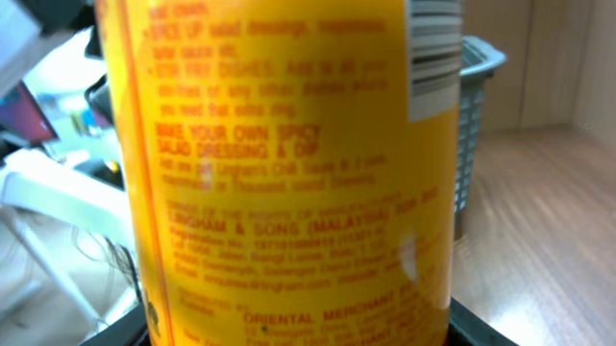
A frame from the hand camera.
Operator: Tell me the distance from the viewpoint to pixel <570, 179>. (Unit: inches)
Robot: 22.0 in
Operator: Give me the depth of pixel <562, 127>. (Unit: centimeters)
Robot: 71.8 cm
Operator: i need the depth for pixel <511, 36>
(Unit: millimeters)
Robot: 682 mm
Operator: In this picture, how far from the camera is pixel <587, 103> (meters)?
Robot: 0.666 m
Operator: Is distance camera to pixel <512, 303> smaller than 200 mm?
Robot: no
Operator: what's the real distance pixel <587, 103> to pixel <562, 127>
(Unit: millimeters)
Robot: 69 mm
